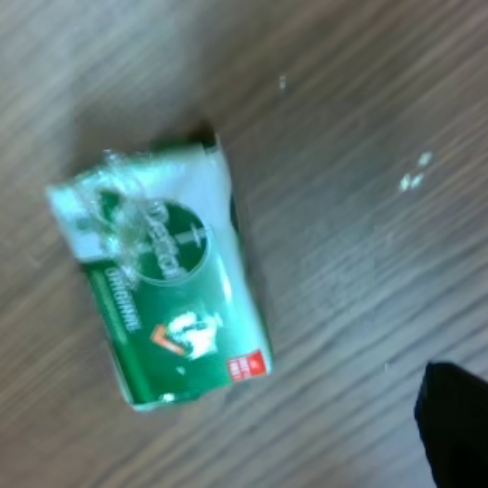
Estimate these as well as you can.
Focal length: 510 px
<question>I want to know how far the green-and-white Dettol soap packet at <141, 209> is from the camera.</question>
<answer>approximately 6.0 inches</answer>
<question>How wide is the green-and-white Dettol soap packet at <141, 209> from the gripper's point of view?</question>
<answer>approximately 1.9 inches</answer>
